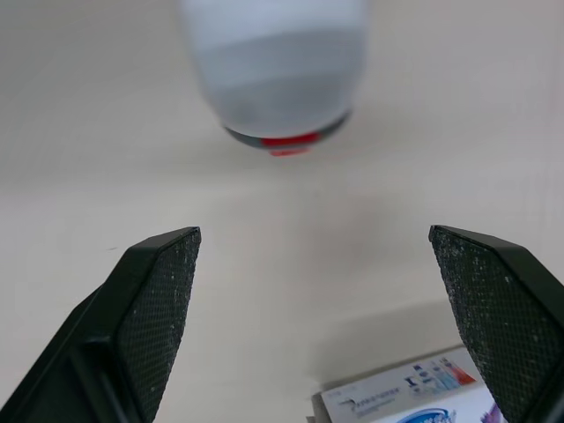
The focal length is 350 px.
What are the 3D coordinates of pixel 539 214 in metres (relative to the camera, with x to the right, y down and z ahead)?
(0.132, 0.000, 0.177)

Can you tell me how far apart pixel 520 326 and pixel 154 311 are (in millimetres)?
71

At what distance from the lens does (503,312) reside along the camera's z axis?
0.225 ft

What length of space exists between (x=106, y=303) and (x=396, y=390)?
16.6 cm

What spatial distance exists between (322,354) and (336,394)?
0.021 metres

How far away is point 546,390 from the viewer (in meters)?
0.063

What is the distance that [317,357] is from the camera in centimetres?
18.4

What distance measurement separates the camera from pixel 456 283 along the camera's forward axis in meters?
0.090

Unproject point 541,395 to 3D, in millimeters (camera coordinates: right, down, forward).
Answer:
(47, 33, 63)

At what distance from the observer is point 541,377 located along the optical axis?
6.0 cm

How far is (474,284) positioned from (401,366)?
0.430ft

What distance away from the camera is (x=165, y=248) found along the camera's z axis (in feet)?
0.250

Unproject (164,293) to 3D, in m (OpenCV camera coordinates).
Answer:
(-0.026, 0.017, 0.074)

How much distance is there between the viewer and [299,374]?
7.26 inches

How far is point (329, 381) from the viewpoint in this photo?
0.190 m

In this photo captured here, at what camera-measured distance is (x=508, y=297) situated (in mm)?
68

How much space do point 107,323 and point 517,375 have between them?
0.075 metres

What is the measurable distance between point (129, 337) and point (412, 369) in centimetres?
17.0
